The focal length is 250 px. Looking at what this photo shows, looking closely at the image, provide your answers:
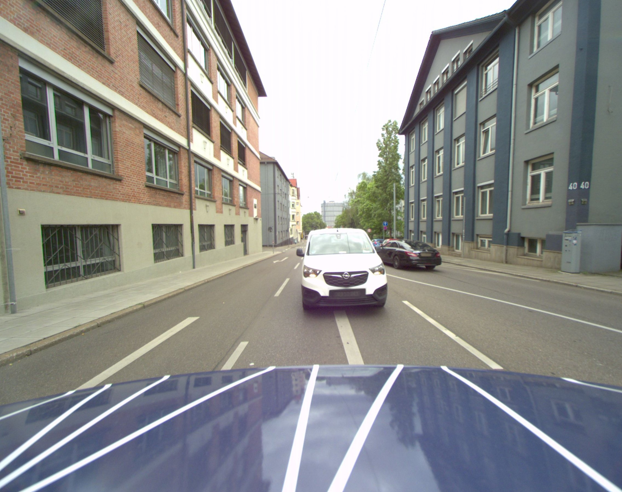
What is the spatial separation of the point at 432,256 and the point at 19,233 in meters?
12.2

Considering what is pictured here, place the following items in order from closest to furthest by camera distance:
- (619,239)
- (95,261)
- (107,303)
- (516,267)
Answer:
(107,303), (95,261), (619,239), (516,267)

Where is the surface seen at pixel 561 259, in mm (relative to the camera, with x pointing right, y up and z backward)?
(10479, -550, -10183)

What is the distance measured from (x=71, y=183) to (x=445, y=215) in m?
21.6

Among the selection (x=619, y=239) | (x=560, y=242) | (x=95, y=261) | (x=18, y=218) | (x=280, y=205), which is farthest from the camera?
(x=280, y=205)

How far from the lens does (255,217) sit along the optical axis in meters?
26.2

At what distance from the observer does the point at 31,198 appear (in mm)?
5781

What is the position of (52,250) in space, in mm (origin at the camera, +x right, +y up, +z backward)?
(-6394, -101, -6331)

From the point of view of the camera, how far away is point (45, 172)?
20.0 feet

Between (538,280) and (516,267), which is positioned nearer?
(538,280)

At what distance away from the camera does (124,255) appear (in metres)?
8.49

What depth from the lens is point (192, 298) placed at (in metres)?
7.76

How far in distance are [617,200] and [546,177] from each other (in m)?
2.52

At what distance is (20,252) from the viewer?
560cm

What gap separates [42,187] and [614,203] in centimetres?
1880

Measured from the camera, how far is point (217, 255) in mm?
16272

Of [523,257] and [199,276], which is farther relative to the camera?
[523,257]

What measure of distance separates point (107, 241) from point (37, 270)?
98.3 inches

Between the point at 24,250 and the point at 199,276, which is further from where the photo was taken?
the point at 199,276

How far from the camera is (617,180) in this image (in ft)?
31.2

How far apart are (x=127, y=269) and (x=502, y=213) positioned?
17.8 m

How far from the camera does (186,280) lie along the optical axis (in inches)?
411

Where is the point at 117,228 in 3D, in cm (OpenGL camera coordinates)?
(-628, 57, -822)
